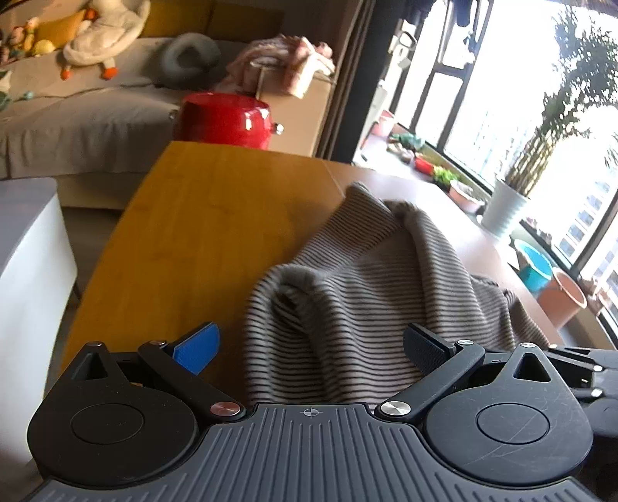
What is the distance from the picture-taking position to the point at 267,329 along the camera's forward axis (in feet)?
0.514

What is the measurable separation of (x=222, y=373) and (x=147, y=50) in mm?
1560

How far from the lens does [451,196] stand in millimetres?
2140

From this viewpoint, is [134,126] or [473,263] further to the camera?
[134,126]

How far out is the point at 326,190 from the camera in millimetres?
395

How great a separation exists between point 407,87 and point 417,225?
4.105 m

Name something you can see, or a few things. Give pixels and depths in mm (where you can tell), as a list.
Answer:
- grey sofa (77, 116)
- white cabinet (27, 270)
- wooden table (193, 216): 273 mm
- grey striped knit garment (348, 301)

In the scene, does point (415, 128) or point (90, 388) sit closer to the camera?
point (90, 388)

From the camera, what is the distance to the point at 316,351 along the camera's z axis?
0.508ft

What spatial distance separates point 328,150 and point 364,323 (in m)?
1.125

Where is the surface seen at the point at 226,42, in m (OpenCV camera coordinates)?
(-0.411, -1.049, 1.093)

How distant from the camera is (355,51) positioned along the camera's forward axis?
0.902 metres

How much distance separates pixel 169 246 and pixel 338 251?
14.7 centimetres

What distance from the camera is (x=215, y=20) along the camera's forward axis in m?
1.085

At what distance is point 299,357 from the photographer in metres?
0.156

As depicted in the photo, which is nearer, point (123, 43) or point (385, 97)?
point (123, 43)

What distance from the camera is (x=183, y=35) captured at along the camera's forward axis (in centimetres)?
96.7

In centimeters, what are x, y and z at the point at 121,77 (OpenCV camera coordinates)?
(-94.7, -89.4, 101.0)
